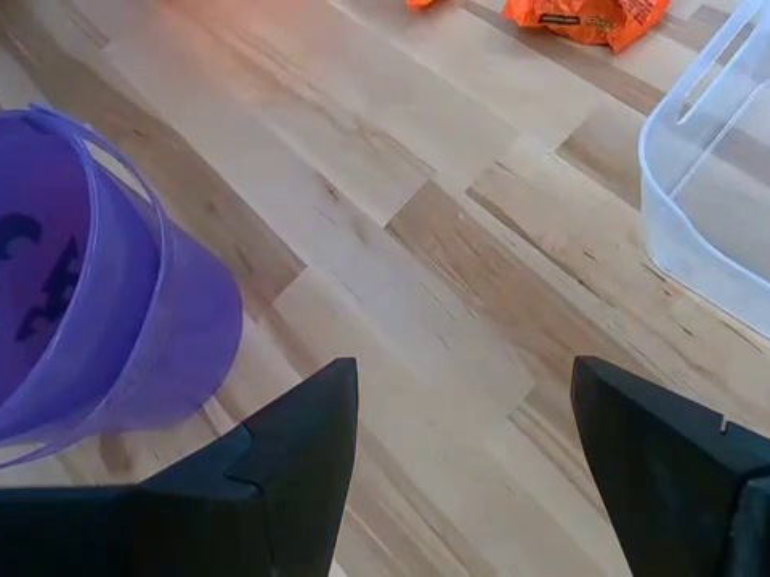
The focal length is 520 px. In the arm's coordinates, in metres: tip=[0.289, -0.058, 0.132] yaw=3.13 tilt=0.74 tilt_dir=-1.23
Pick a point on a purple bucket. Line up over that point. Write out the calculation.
Purple bucket: at (121, 345)
Where the gripper would land: (544, 426)
Error right in the image ~ -0.154 m
Error up in the image ~ 0.028 m
Image right, in the arm's axes = (cos(yaw), sin(yaw)) = (cos(3.13), sin(3.13)) = (-1.000, 0.012)
Image up, in the arm's axes = (-sin(yaw), cos(yaw)) = (-0.012, -1.000)
Move = error right * image right + error up * image up = -0.154 * (-1.000, 0.012) + 0.028 * (-0.012, -1.000) = (0.154, -0.030) m
Goal = tip + move = (0.289, -0.058) + (0.154, -0.030) = (0.443, -0.088) m
Length of the move = sqrt(0.154**2 + (-0.030)**2) = 0.157 m
Already lined up (within 0.02 m)? 0.157 >= 0.02, so no
